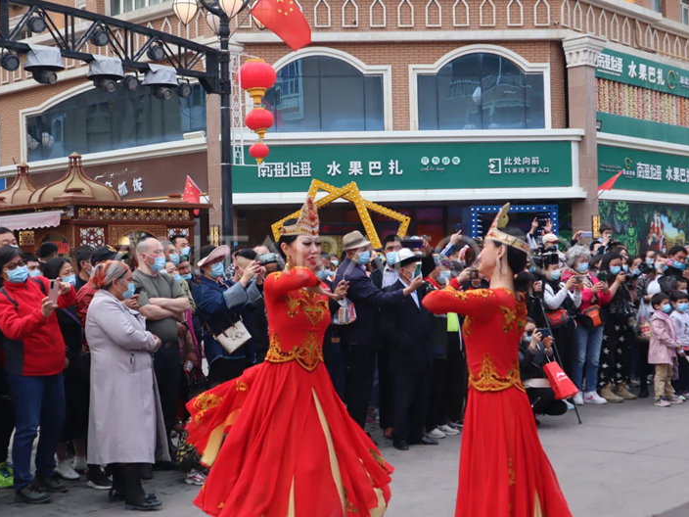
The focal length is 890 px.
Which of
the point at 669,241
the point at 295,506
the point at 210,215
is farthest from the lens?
the point at 669,241

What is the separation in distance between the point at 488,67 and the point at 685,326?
12.9 meters

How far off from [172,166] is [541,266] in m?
14.9

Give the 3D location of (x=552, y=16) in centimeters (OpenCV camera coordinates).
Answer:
(549, -640, 2342)

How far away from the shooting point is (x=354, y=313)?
8899 millimetres

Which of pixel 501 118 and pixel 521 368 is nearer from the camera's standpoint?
pixel 521 368

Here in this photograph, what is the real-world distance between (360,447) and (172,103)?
19262 mm

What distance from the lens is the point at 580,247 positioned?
37.5 feet

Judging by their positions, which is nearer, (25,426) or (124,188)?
(25,426)

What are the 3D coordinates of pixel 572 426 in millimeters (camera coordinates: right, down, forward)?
(2518, 1857, 9811)

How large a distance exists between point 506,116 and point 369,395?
15765 millimetres

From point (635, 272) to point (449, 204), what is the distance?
40.6 ft

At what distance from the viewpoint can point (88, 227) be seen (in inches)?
569

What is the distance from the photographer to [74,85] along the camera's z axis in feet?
84.4

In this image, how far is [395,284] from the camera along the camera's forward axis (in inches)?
351

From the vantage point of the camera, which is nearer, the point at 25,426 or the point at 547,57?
the point at 25,426

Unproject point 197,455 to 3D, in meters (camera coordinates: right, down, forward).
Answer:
(-1.20, 1.61, 7.20)

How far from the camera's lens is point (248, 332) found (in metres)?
7.64

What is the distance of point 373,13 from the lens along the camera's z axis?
22.9 metres

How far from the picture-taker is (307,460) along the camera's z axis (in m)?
5.32

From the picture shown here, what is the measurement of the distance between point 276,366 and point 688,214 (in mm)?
25113

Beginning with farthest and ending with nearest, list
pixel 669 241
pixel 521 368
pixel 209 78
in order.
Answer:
pixel 669 241
pixel 209 78
pixel 521 368

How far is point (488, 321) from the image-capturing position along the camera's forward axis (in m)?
5.00
